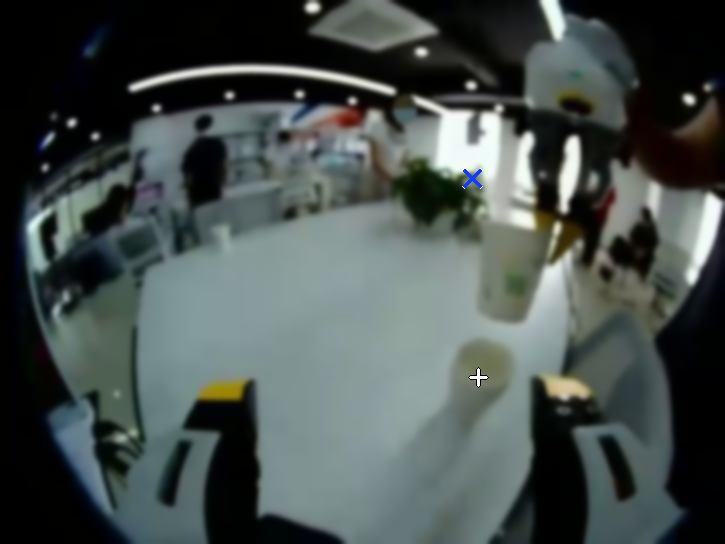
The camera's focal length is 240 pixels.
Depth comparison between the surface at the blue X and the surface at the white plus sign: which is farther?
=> surface at the blue X
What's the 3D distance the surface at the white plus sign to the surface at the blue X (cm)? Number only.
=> 80.2
